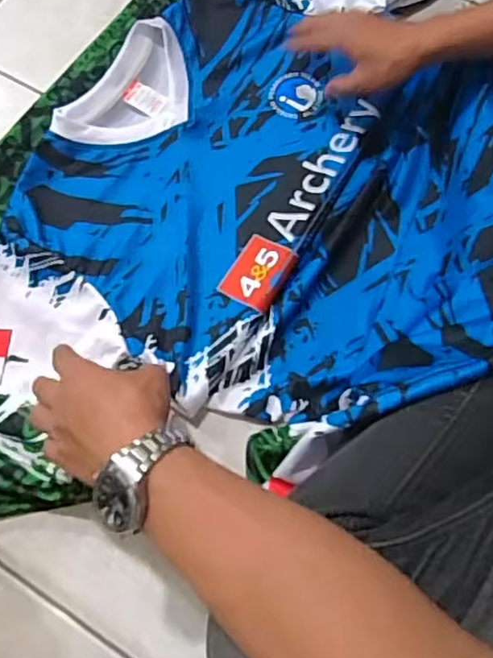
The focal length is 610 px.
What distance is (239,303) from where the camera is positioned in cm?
63.1

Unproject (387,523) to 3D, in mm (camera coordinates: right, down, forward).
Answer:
(92, 117, 416)

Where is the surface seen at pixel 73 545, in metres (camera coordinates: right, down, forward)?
(-0.143, 0.175, 0.615)

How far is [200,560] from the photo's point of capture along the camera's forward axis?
1.250 ft

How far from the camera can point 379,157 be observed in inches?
25.23

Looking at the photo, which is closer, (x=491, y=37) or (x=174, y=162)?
(x=491, y=37)

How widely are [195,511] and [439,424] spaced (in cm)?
17.7

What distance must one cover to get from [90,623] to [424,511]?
32.0cm

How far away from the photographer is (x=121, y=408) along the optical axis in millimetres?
453

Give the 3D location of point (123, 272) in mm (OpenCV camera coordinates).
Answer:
(-122, -63, 643)

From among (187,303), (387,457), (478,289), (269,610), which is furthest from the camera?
(187,303)

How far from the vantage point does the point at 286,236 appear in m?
0.641

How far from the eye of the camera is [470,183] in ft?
1.786

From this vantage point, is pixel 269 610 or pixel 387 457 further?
pixel 387 457

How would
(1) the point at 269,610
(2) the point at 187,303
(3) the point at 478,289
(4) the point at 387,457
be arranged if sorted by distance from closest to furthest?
(1) the point at 269,610 < (4) the point at 387,457 < (3) the point at 478,289 < (2) the point at 187,303

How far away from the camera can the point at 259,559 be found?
1.186 feet

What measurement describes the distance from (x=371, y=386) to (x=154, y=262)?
276 millimetres

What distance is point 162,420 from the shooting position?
0.451 meters

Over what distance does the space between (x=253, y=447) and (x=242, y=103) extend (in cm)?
37.9

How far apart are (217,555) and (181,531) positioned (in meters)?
0.030

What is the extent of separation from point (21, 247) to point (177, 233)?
0.153m

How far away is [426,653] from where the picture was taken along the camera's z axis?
1.025 feet

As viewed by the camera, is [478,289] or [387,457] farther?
[478,289]
